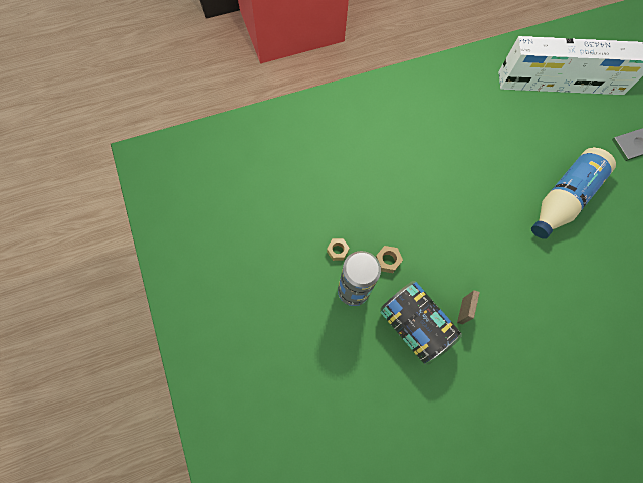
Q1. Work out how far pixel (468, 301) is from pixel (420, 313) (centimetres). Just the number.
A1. 9.5

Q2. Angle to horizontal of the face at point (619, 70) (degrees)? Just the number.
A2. 90

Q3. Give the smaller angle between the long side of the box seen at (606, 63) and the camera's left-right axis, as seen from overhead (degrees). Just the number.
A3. 2

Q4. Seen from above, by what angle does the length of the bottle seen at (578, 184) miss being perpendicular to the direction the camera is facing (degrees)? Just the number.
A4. 47

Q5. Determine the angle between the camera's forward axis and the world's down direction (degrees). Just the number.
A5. 20

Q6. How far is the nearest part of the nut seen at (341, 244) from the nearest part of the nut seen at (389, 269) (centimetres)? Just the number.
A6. 4.7

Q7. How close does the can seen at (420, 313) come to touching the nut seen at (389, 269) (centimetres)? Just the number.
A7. 3.4

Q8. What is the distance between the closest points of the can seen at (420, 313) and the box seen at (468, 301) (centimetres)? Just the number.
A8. 2.1

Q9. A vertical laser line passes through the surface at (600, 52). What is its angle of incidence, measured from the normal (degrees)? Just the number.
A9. 1

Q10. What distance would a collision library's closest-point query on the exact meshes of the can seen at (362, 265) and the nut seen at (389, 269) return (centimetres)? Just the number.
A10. 3.0

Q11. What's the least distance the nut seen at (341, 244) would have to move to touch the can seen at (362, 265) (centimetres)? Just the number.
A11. 2.9

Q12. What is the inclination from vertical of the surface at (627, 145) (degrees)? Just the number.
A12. 89

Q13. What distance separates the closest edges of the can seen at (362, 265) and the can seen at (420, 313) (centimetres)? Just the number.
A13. 2.6

